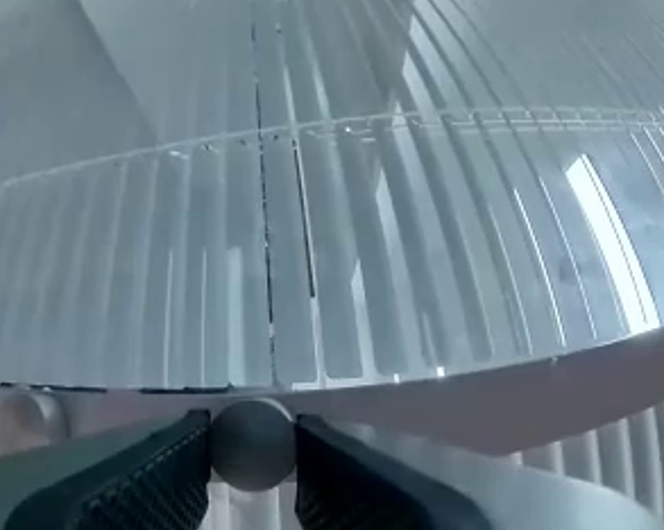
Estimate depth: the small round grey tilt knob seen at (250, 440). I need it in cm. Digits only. 10.6
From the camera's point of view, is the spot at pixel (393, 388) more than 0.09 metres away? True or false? True.
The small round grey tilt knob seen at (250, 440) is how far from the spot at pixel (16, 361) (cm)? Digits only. 12.7
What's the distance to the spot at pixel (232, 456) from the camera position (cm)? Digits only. 10.3
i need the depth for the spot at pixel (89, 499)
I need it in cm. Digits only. 4.6
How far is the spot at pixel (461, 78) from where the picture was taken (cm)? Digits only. 22.6
